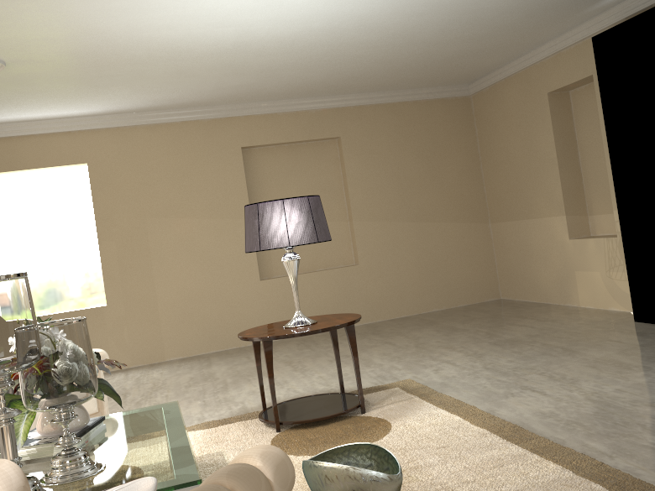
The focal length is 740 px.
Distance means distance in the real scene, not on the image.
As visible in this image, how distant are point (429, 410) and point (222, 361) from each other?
10.4 feet

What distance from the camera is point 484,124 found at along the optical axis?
7797 mm

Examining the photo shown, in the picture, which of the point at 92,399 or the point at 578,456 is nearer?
the point at 578,456

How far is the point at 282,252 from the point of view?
24.9 feet

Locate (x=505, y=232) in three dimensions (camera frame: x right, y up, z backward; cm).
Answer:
(187, 14, -773)

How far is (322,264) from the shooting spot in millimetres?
7704

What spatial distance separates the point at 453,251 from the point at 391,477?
600 centimetres

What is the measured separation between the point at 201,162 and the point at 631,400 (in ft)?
16.1

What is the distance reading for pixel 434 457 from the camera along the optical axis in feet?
10.00

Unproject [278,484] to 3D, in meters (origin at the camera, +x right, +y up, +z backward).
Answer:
(-0.10, -0.48, -1.53)

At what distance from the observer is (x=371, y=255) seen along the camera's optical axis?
7.68 m

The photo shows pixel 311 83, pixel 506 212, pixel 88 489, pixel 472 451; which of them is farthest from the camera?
pixel 506 212

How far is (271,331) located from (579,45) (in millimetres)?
3754

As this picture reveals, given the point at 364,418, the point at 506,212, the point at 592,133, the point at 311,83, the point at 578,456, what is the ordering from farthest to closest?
the point at 506,212 → the point at 311,83 → the point at 592,133 → the point at 364,418 → the point at 578,456

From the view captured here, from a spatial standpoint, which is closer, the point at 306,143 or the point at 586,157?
the point at 586,157

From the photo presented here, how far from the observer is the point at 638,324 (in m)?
5.31

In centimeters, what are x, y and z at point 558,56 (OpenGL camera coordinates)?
(200, 164, -631)

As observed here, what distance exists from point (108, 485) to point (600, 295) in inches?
168

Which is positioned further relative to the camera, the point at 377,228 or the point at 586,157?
the point at 377,228

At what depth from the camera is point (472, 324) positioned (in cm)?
652

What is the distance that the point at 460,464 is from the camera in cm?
291

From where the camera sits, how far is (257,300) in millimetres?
7386

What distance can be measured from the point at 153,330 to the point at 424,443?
4.40 meters
